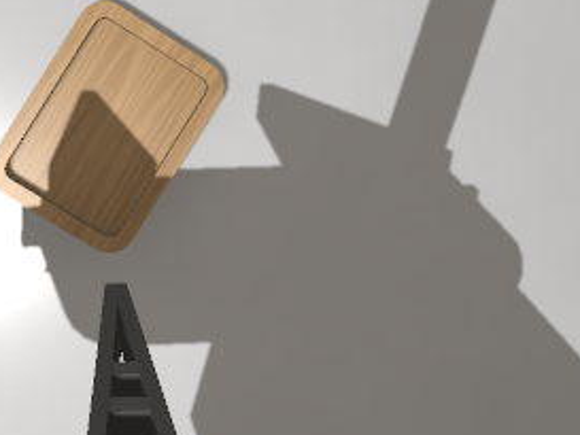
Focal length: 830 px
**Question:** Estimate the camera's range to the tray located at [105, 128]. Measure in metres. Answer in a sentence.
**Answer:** It's roughly 0.341 m from the lens.

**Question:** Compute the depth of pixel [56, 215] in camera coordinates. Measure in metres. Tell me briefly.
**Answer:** Looks like 0.334 m.

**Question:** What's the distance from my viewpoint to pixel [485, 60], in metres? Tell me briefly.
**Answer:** 0.373 m.

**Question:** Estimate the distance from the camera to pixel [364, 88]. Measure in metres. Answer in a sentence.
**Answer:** The camera is 0.364 m from pixel [364, 88].

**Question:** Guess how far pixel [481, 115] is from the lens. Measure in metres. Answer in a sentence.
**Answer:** It's about 0.376 m away.

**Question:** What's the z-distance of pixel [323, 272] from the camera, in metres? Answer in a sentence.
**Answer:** It's 0.371 m away.

